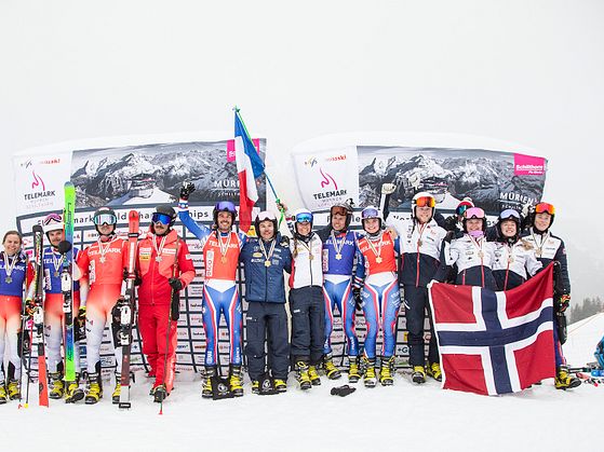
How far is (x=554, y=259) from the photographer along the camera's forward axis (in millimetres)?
6416

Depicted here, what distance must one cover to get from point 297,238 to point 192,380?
7.86ft

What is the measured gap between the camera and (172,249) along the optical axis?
5.81 m

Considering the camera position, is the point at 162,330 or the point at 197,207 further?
the point at 197,207

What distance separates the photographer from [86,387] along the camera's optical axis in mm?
5572

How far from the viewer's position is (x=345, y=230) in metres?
6.33

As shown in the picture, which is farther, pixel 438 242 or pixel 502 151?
pixel 502 151

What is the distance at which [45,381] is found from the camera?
5226mm

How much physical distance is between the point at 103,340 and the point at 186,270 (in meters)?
1.64

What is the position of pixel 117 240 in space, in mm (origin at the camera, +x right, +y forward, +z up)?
(-2278, 5865, -173)

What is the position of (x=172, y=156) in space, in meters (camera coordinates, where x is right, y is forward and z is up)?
(-1.81, 6.69, 0.96)

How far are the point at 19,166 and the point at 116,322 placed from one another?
2968 mm

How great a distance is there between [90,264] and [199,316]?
5.16ft

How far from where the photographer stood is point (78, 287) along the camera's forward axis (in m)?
5.88

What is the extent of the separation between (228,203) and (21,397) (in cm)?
328

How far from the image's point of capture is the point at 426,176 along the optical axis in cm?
710

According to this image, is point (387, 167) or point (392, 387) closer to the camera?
point (392, 387)

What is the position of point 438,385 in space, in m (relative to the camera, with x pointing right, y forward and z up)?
(1.62, 5.97, -1.91)

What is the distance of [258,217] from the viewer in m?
6.05

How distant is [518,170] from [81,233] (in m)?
6.33

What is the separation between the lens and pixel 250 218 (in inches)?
263
